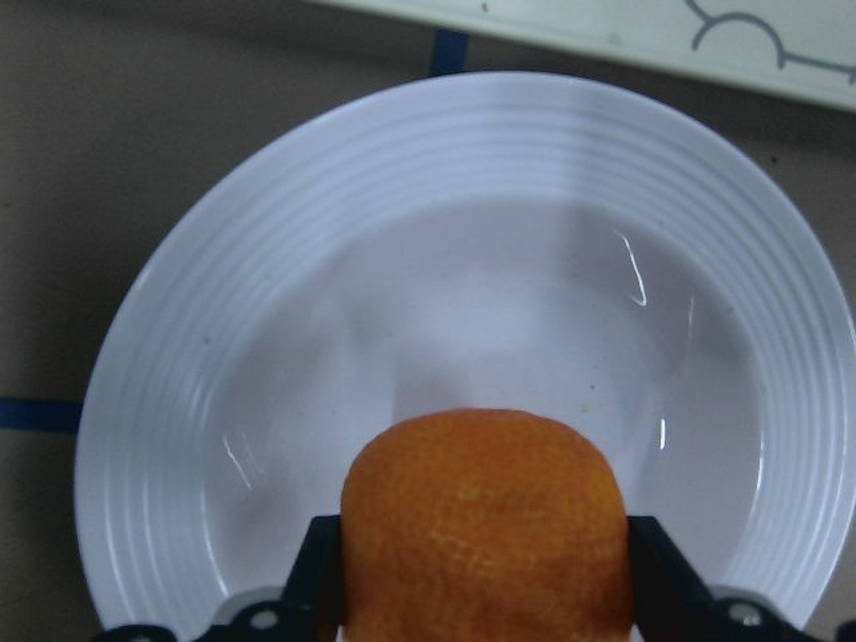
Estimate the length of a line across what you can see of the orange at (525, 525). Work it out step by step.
Actual span ≈ 6.3 cm
Endpoints: (343, 525), (625, 525)
Span in pixels = 625 - 343 = 282 px
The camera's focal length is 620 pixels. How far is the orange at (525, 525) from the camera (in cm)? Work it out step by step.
Distance from the camera = focal length * actual span / span in pixels = 620 * 6.3 / 282 = 13.9 cm
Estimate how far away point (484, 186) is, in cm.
15.7
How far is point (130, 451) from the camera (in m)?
0.154
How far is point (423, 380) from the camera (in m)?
0.191
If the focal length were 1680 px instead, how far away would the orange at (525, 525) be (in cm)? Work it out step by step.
Distance from the camera = focal length * actual span / span in pixels = 1680 * 6.3 / 282 = 37.5 cm
